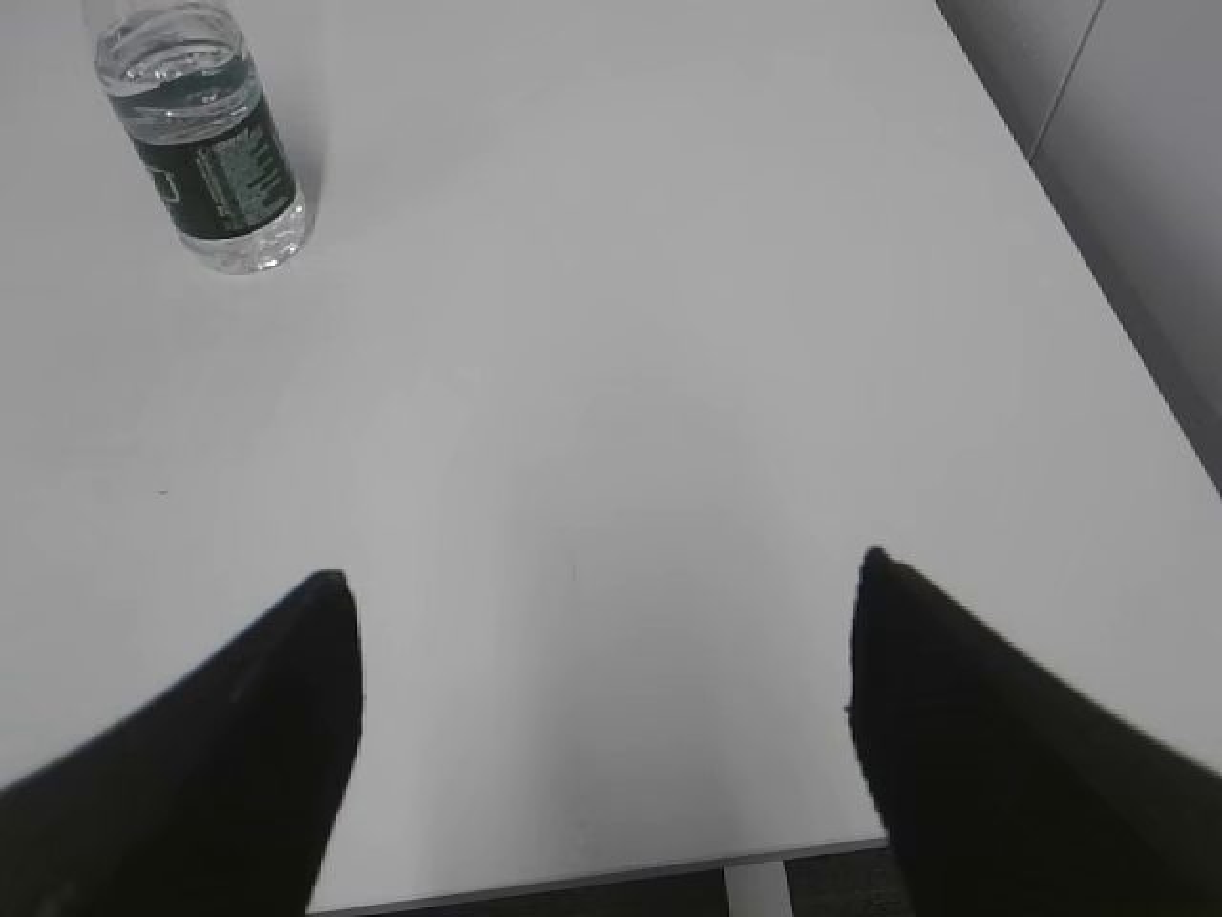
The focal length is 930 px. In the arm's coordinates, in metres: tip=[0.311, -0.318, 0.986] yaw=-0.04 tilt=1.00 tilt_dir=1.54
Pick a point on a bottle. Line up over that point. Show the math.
Bottle: pixel (207, 146)
Where the gripper would land: (602, 870)
Offset right in the picture ≈ -0.164 m
Offset up in the picture ≈ 0.271 m
Picture right, in the arm's axes = (cos(yaw), sin(yaw)) = (cos(-0.04), sin(-0.04)) = (0.999, -0.040)
Picture up, in the arm's axes = (-sin(yaw), cos(yaw)) = (0.040, 0.999)
Move = offset right × picture right + offset up × picture up = -0.164 × (0.999, -0.040) + 0.271 × (0.040, 0.999) = (-0.153, 0.277) m
Goal = tip + move = (0.311, -0.318) + (-0.153, 0.277) = (0.158, -0.041) m
Distance to move = √((-0.153)² + 0.277²) = 0.316 m
Lined up before moving (within 0.02 m)? 0.316 ≥ 0.02, so no
